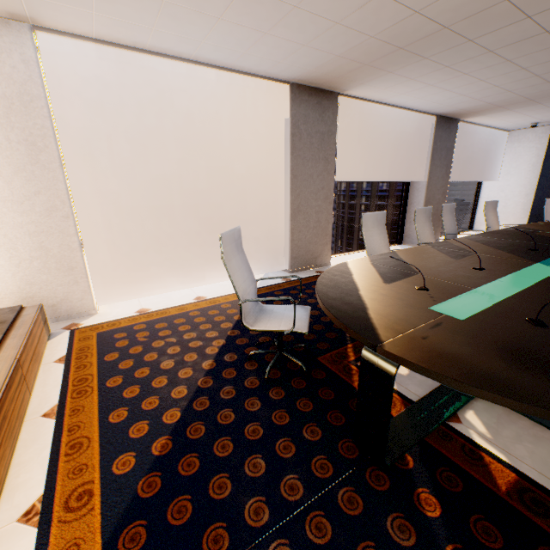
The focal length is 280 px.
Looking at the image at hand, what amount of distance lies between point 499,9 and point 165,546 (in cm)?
457

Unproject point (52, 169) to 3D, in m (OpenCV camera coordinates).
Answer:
(-2.38, -1.13, 2.94)

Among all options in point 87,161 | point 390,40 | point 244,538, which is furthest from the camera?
point 87,161

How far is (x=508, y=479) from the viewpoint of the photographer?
1.45 m

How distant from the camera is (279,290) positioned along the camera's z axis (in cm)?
416

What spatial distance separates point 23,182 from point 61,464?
2774mm

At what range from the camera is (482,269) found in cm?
251

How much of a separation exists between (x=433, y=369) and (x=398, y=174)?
77683 millimetres

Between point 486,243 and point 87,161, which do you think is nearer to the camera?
point 486,243

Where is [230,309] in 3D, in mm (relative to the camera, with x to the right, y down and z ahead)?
(-570, 448, 3539)

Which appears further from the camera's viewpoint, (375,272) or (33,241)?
(33,241)

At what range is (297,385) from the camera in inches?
85.4

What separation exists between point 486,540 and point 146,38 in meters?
4.60

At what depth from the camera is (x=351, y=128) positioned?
72.9m

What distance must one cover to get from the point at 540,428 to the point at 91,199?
60.6 m

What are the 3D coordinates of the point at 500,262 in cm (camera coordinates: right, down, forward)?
(225, -12, 274)

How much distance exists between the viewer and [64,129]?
324cm

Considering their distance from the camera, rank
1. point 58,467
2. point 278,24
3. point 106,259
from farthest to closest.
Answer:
1. point 106,259
2. point 278,24
3. point 58,467

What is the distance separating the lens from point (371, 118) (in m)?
67.7

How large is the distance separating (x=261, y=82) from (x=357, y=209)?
76718 millimetres

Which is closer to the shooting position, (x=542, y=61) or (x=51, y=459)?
(x=51, y=459)

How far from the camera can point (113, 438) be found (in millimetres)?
1727

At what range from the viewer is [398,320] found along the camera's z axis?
159 centimetres
